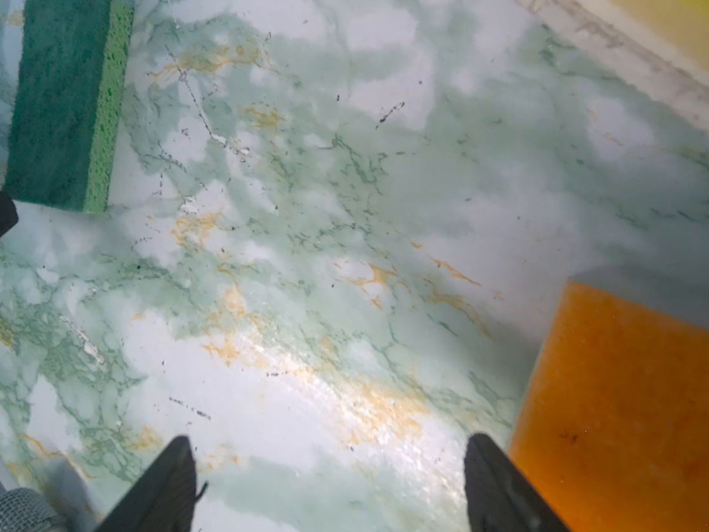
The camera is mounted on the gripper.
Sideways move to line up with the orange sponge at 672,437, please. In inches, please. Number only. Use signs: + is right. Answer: 3.7
